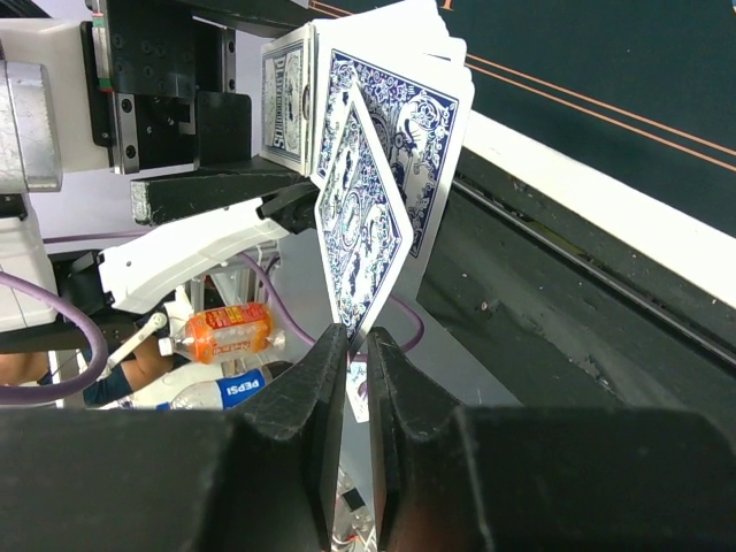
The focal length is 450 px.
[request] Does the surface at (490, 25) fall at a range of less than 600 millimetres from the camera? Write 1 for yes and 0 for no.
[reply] 1
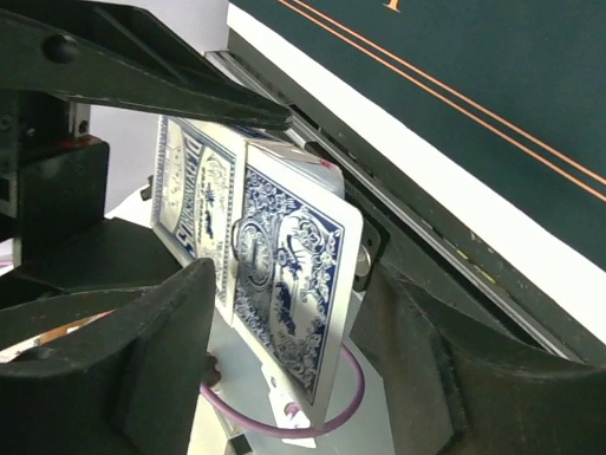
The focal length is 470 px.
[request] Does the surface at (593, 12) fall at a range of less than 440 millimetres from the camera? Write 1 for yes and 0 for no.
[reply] 1
